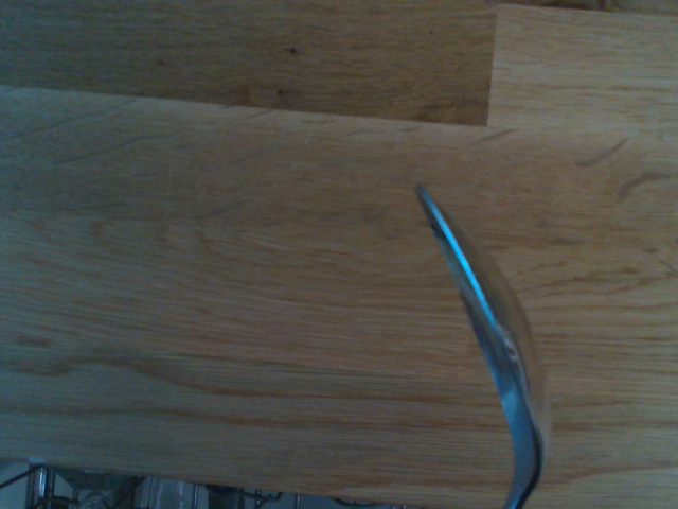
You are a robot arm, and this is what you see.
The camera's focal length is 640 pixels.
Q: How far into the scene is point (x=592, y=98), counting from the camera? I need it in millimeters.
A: Approx. 260 millimeters
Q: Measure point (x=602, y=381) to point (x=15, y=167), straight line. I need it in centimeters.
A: Approx. 25.1 centimeters
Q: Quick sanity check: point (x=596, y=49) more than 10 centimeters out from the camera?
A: Yes
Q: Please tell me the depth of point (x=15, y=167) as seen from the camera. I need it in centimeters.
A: Approx. 26.8 centimeters
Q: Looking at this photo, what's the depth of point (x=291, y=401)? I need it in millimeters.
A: Approx. 255 millimeters
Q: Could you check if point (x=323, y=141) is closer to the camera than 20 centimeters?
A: No
